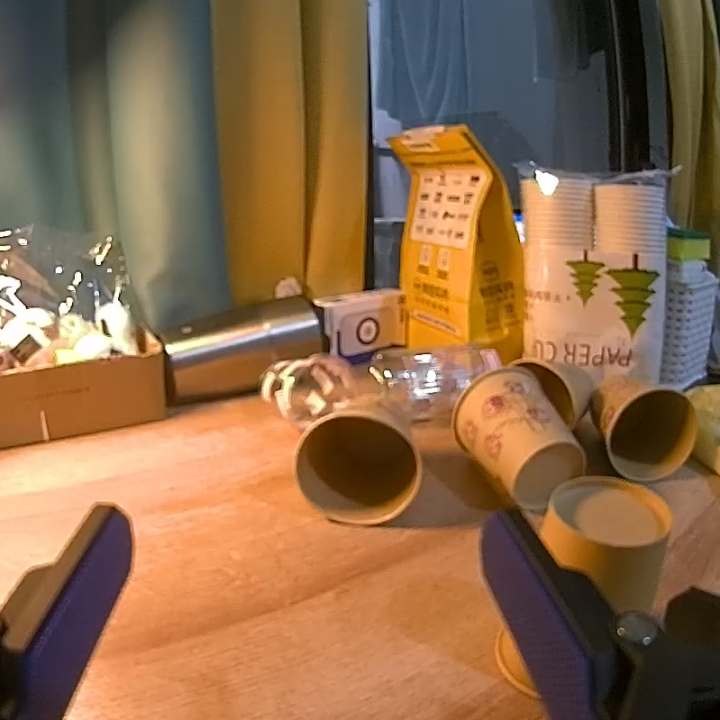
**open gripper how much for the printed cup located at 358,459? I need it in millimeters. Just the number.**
75

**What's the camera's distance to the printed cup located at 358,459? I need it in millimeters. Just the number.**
364

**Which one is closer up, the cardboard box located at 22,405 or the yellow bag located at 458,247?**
cardboard box

